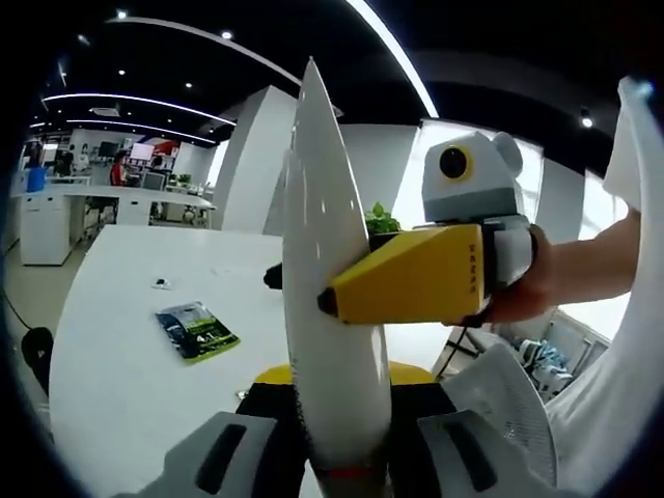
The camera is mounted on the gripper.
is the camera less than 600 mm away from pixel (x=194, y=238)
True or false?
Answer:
False
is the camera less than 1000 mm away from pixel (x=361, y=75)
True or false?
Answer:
False
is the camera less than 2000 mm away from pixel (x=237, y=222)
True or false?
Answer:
False
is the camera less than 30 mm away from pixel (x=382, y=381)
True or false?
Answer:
False
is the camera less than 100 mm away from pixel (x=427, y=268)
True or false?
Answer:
True
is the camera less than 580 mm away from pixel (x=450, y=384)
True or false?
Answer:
True
